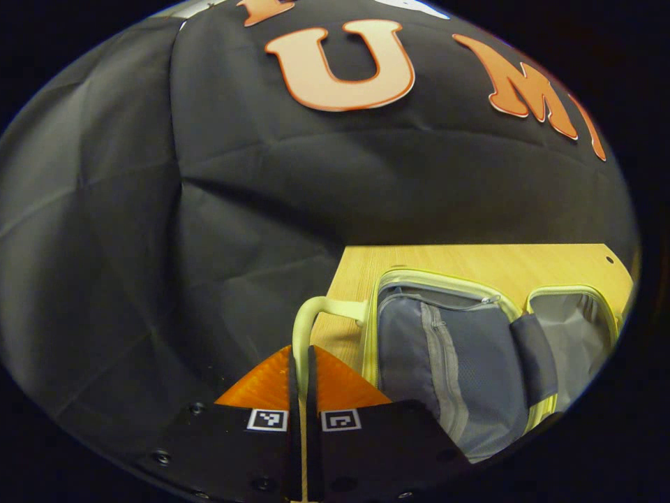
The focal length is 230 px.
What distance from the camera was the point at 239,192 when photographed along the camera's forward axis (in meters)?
0.547

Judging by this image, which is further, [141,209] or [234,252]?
[234,252]

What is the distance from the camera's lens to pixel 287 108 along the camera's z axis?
1.310 ft

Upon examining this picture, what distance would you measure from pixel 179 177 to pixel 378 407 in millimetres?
728

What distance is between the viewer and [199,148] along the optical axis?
470 millimetres

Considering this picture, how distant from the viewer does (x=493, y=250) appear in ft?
1.736

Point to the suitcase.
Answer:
(456, 363)

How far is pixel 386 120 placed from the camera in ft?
1.302

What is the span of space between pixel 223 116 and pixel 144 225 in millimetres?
376

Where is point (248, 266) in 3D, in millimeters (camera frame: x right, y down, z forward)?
(-237, 47, 578)

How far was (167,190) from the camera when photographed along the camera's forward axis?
47.2 centimetres

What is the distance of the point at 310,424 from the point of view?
6.0cm

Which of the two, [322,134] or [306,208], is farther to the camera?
[306,208]

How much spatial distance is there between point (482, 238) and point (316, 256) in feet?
1.627

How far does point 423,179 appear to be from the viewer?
0.474m

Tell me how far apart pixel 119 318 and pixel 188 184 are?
465 mm

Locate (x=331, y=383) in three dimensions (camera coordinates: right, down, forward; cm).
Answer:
(0.1, 7.2, 9.1)
